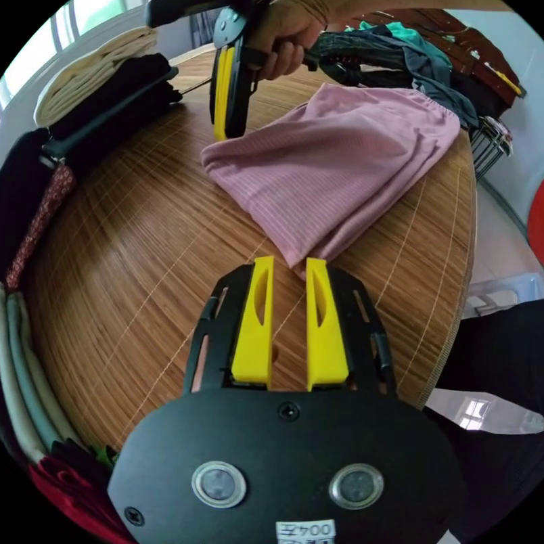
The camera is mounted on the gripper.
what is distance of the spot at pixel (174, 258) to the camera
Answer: Close to 26.0 centimeters.
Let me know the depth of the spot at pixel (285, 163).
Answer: That's 26.8 centimeters.
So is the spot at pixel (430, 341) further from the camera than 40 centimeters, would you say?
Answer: Nope.
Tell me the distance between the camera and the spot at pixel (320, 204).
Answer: The camera is 23.6 centimeters from the spot at pixel (320, 204).
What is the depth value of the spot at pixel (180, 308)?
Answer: Maybe 23.8 centimeters.
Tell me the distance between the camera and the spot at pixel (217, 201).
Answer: The depth is 28.4 centimeters.
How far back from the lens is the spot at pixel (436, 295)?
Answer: Estimated at 21.1 centimeters.
